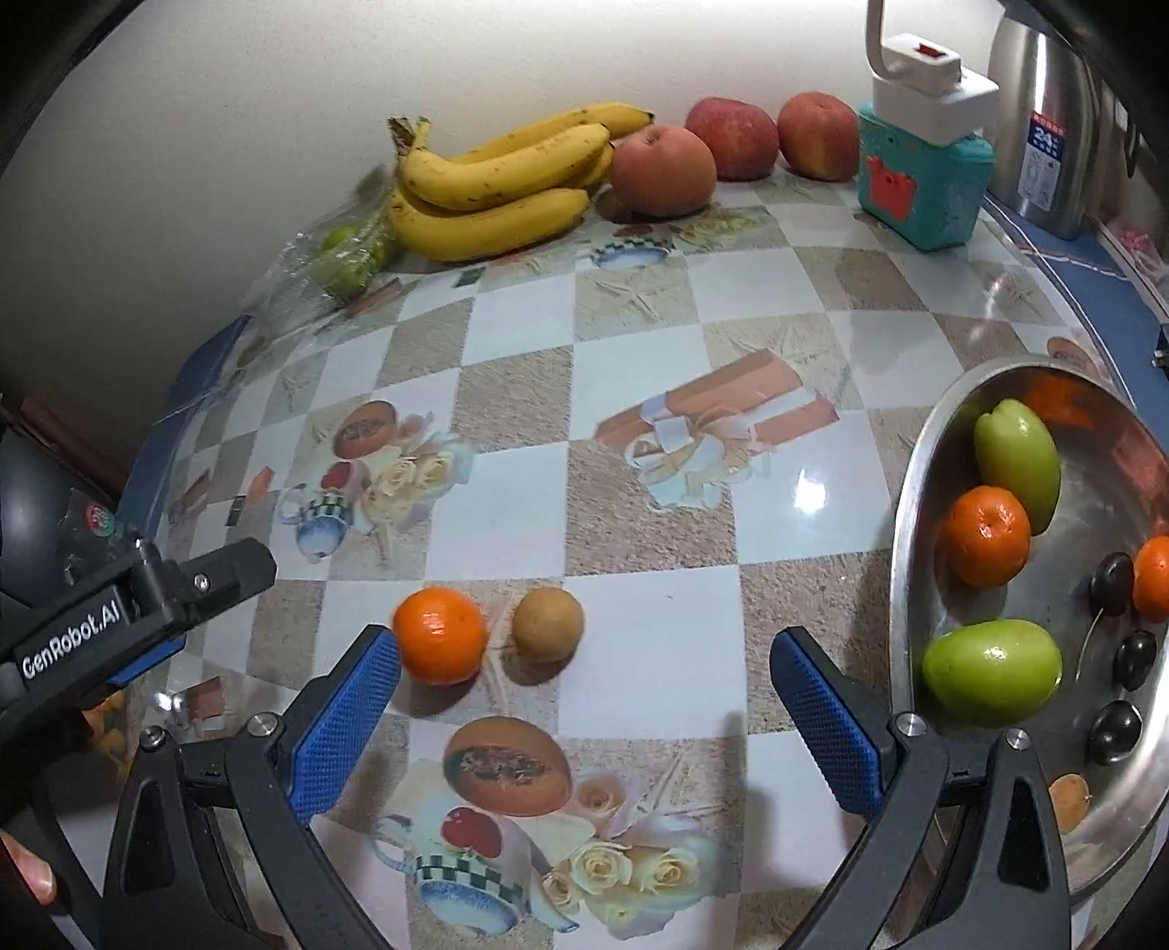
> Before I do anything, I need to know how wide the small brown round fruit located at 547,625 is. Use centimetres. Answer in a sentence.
The real width of the small brown round fruit located at 547,625 is roughly 2.5 centimetres.
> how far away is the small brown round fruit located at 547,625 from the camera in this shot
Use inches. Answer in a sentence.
The estimated depth of the small brown round fruit located at 547,625 from the camera is 5.7 inches.
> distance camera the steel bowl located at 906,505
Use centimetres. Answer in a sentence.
In camera coordinates, the steel bowl located at 906,505 has a depth of 11.5 centimetres.
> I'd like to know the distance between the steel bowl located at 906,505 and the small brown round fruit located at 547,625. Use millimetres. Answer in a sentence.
A string stretched from the steel bowl located at 906,505 to the small brown round fruit located at 547,625 would measure 125 millimetres.
